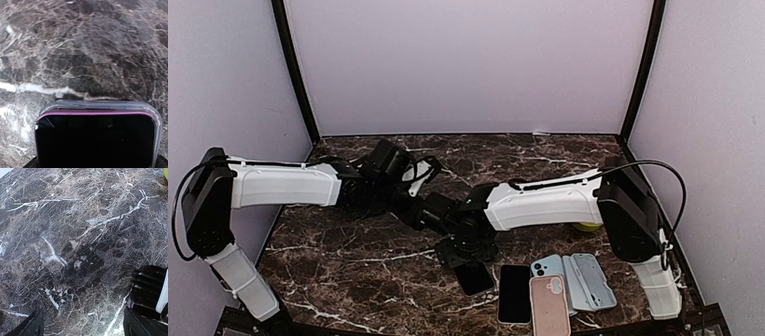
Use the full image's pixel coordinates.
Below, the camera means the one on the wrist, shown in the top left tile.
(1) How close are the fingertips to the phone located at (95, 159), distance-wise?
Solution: ~0.013 m.
